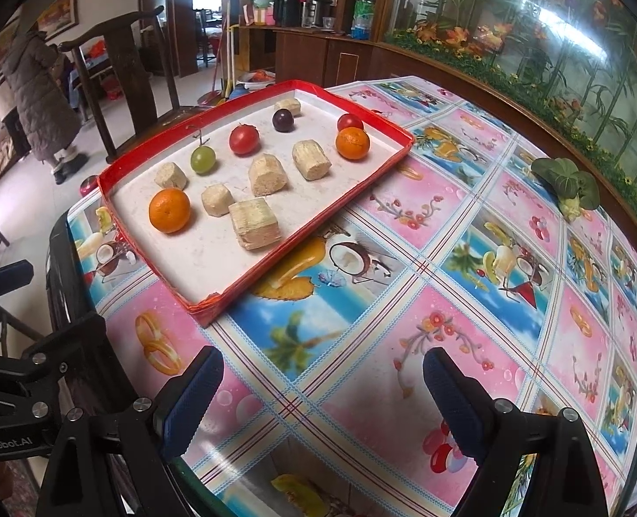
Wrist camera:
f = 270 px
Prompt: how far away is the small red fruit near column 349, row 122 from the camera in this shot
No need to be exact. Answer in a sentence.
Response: I'd estimate 277 mm.

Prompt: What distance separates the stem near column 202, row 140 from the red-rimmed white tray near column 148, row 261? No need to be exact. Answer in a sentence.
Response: My estimate is 183 mm.

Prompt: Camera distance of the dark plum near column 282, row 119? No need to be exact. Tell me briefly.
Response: About 273 mm from the camera.

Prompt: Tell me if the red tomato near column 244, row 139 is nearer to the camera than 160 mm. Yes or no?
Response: no

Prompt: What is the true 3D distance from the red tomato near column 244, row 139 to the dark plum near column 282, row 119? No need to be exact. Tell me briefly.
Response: Around 60 mm, point to point.

